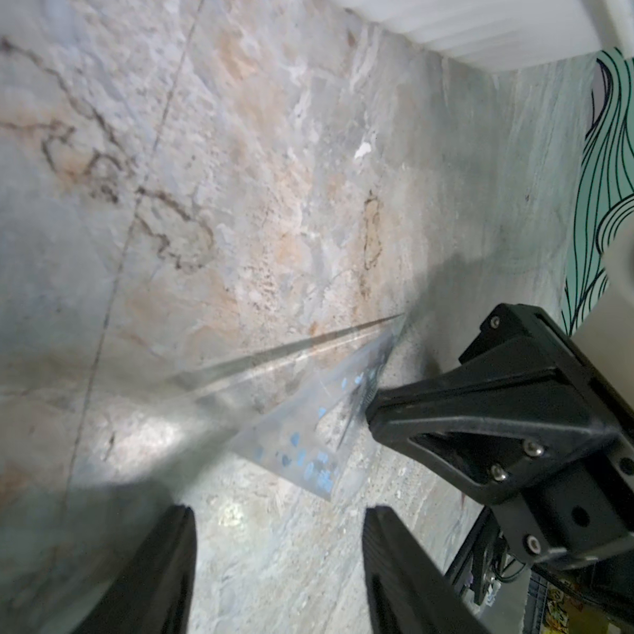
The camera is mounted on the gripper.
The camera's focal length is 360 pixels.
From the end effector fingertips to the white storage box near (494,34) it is 16.4cm.
